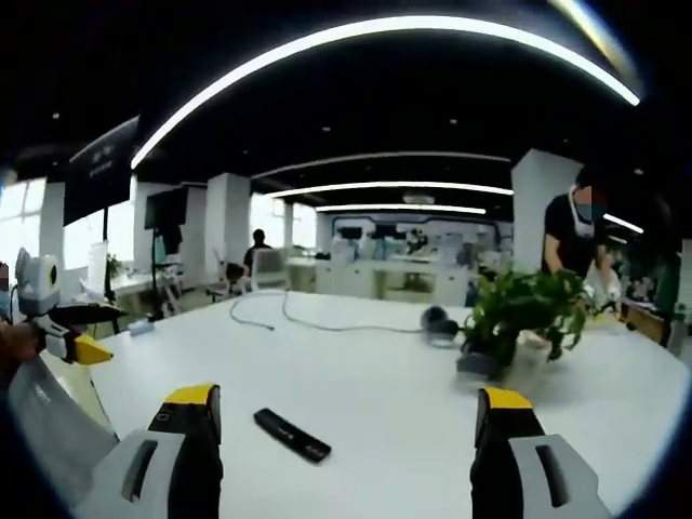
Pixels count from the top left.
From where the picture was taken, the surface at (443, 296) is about 2.54 metres away.
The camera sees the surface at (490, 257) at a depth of 2.77 metres.
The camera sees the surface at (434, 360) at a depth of 0.55 metres.
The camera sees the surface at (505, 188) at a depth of 3.64 metres.
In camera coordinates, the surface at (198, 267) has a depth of 3.70 metres.
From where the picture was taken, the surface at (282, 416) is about 0.34 metres away.
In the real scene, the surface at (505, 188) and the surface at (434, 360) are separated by 4.80 metres, point to point.
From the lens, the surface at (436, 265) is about 2.79 metres away.
